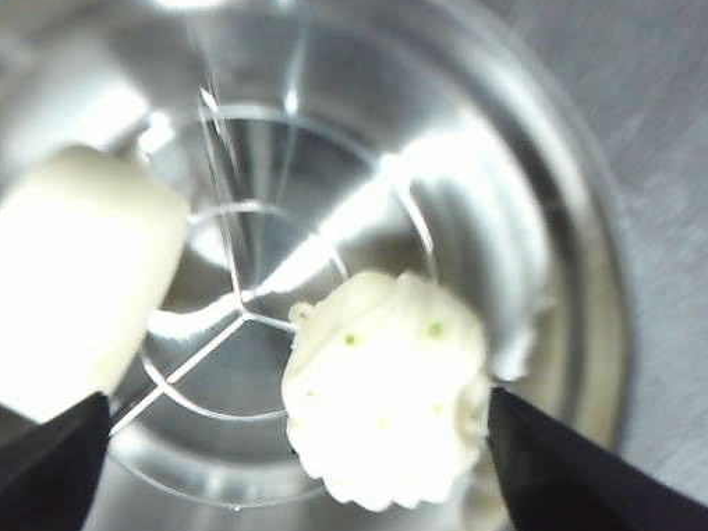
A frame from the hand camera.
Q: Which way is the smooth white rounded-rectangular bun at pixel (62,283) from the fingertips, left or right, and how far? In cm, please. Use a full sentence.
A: The TCP must translate sideways to align with the smooth white rounded-rectangular bun at pixel (62,283), by 4.8 centimetres to the left.
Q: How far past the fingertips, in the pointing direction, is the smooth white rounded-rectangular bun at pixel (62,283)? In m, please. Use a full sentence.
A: In the pointing direction, the distance still to close between the jaws and the smooth white rounded-rectangular bun at pixel (62,283) is 0.011 metres.
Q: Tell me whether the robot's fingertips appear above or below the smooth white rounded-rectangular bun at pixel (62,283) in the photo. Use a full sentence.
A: In the photo, the robot's fingertips are below the smooth white rounded-rectangular bun at pixel (62,283).
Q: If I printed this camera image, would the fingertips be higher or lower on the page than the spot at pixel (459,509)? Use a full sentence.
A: The fingertips are higher in the camera image.
